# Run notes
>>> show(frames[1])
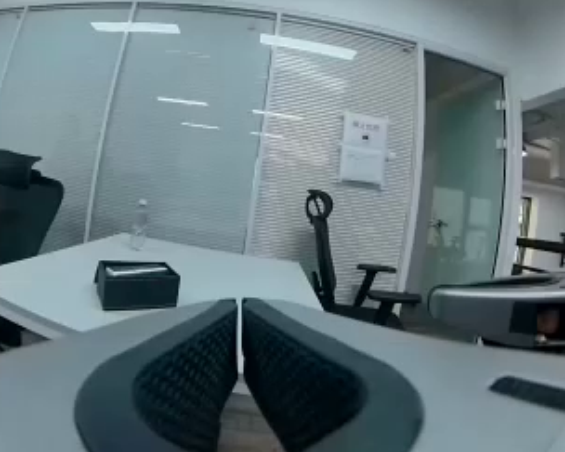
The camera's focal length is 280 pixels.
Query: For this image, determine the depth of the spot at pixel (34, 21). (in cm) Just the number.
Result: 137
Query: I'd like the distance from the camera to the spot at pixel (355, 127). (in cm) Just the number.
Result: 182
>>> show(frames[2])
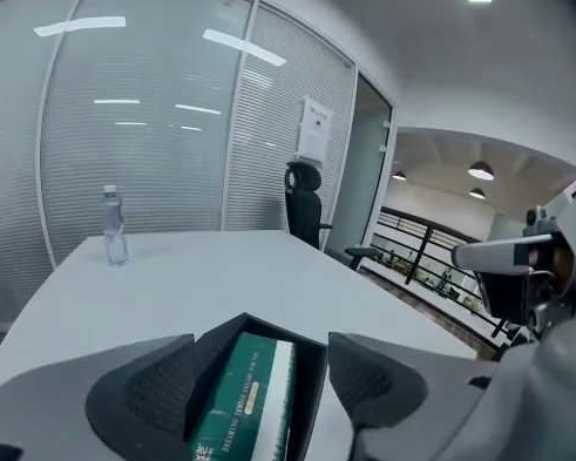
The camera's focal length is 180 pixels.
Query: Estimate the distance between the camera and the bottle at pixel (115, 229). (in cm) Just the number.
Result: 35
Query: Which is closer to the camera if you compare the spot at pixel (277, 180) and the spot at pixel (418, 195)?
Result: spot at pixel (277, 180)
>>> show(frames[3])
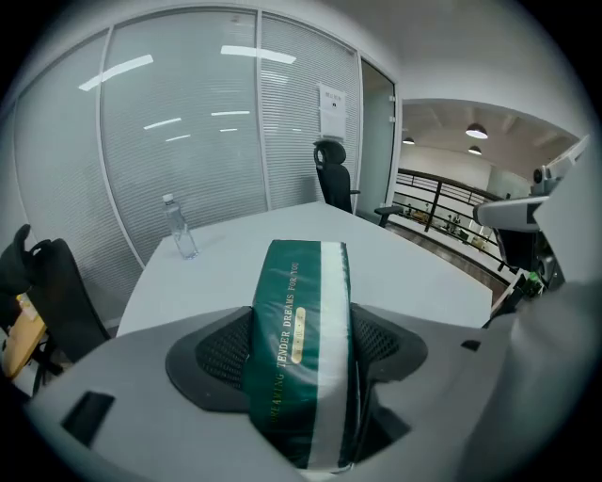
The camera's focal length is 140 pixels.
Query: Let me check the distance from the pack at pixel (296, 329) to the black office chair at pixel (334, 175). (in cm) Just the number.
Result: 92
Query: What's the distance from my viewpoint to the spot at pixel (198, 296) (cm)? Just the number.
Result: 30
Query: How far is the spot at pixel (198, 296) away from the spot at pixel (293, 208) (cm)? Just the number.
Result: 68
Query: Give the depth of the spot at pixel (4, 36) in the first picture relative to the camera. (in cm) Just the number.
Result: 134
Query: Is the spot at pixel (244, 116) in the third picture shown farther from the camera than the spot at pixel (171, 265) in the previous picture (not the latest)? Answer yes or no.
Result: Yes
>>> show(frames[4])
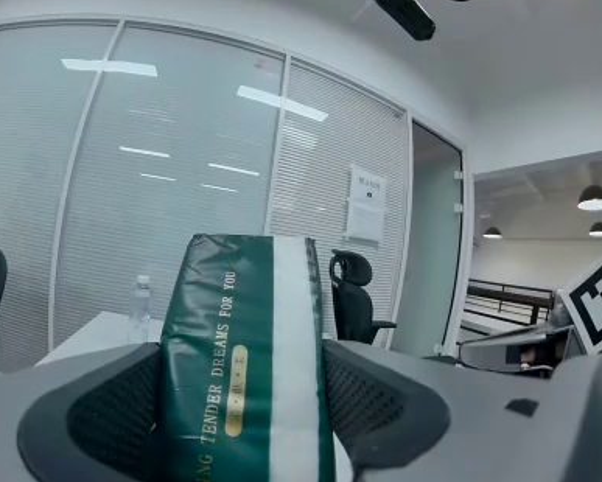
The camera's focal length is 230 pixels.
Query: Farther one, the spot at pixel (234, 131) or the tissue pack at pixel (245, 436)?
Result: spot at pixel (234, 131)
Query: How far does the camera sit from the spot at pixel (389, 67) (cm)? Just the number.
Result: 182
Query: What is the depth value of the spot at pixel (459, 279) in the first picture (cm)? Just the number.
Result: 223
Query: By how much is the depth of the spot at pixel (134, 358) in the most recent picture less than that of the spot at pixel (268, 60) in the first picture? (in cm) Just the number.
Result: 163
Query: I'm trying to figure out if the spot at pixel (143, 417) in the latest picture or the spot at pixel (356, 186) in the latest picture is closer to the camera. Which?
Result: spot at pixel (143, 417) in the latest picture
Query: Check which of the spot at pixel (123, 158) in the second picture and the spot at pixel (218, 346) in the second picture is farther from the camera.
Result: spot at pixel (123, 158) in the second picture
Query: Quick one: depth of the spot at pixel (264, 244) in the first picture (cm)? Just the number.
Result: 182
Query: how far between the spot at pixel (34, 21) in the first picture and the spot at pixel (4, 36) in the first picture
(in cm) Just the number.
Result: 35
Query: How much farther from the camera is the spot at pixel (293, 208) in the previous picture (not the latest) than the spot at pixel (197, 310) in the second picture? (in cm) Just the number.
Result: 54
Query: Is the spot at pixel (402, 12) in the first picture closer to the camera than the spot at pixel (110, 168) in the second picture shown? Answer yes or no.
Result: No
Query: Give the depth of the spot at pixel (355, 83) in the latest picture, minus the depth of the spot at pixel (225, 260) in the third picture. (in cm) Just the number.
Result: 115
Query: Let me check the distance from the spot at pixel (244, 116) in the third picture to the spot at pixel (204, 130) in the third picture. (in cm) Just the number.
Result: 28
